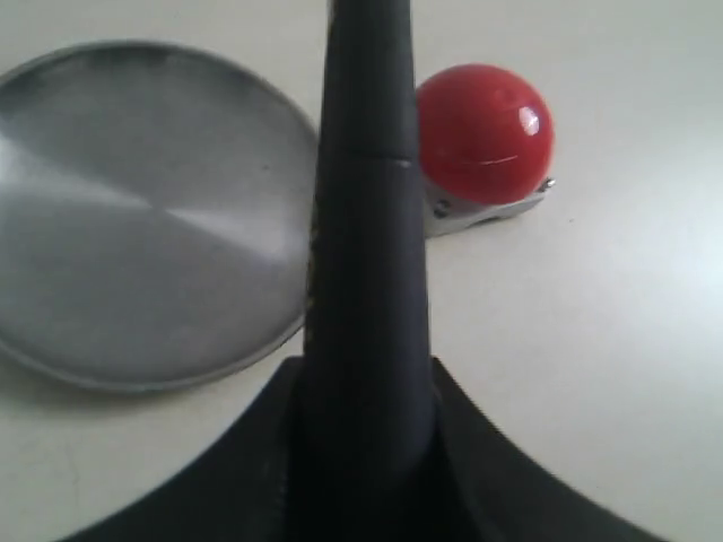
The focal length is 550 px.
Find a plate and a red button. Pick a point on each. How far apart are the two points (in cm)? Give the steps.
Plate: pixel (136, 216), depth ≈ 30.2 cm
Red button: pixel (482, 129), depth ≈ 29.9 cm
Offset across the image ≈ 19.3 cm
Depth offset = 30.2 − 29.9 = 0.3 cm
Straight-line distance = √(offset across the image² + depth offset²) = √(19.3² + 0.3²) = 19.3 cm
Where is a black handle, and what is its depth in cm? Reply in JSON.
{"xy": [368, 226], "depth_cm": 9.7}
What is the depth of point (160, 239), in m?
0.301
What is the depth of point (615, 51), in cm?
45.2
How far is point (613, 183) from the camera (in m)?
0.398
